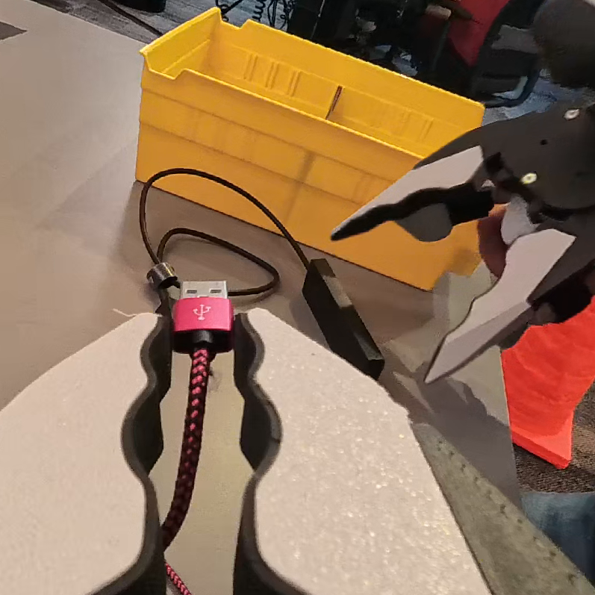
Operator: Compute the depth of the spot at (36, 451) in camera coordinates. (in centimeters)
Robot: 8.1 centimeters.
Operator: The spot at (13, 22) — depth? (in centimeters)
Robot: 72.0 centimeters.
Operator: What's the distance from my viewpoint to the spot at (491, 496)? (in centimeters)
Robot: 8.3 centimeters.
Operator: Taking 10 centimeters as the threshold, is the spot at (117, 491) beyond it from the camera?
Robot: No.
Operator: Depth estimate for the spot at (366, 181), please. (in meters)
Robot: 0.476 meters.
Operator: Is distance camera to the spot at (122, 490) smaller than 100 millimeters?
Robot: Yes.
